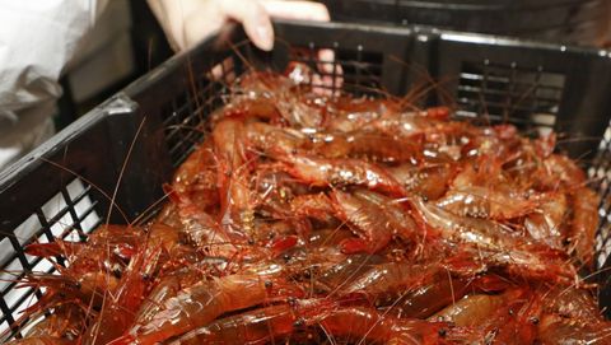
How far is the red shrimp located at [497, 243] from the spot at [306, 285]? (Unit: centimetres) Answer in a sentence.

distance from the red shrimp located at [497, 243] to the spot at [306, 285] is roughly 14.9 cm

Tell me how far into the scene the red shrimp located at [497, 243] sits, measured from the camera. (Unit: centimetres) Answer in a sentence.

From the viewpoint of this photo, the red shrimp located at [497, 243] is 59.6 cm away.

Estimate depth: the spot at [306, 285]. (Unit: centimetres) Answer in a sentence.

The distance from the camera to the spot at [306, 285] comes out to 54.3 cm.

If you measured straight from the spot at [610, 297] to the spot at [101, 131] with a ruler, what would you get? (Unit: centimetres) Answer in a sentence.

From the spot at [610, 297] to the spot at [101, 131] it is 36.4 cm.

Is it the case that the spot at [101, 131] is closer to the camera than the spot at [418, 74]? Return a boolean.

True

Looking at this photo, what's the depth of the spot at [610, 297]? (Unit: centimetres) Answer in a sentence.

The depth at the spot at [610, 297] is 56.8 cm.

